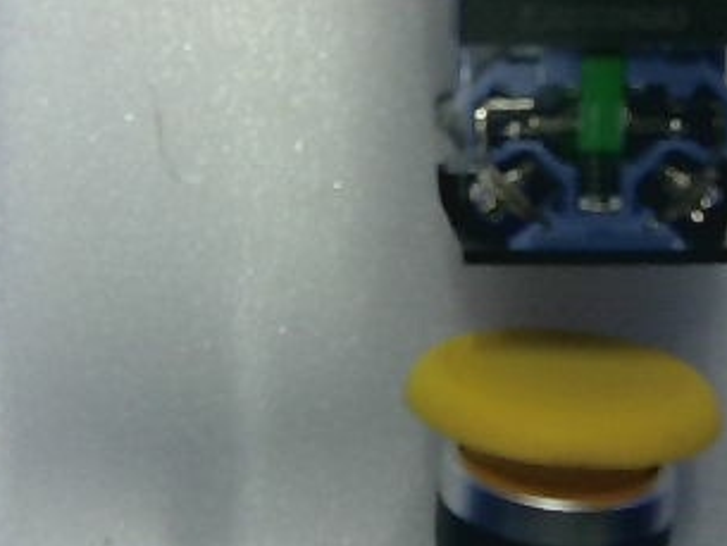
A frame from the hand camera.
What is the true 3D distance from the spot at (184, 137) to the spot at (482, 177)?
About 4.9 centimeters, straight-line.

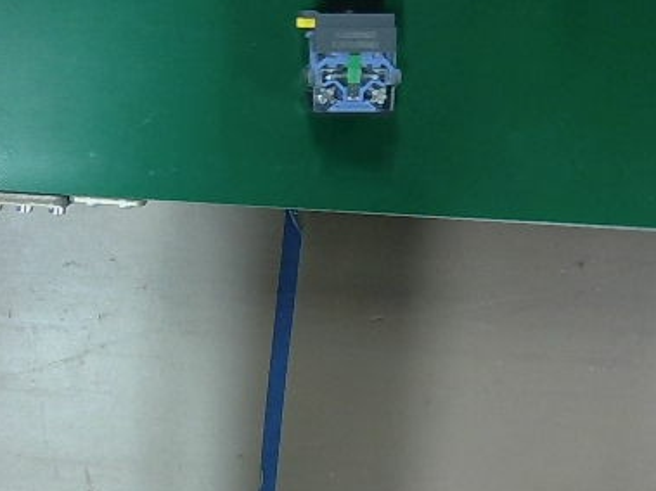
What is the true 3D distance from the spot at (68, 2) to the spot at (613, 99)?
About 24.1 centimeters, straight-line.

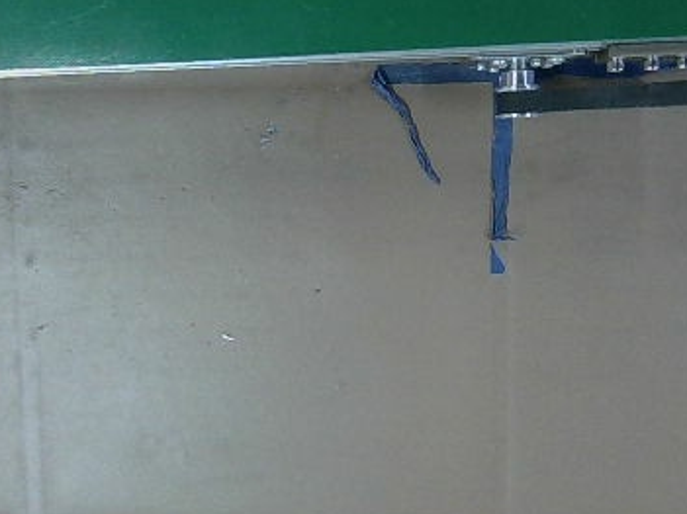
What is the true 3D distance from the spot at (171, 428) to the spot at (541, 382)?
About 19.4 centimeters, straight-line.

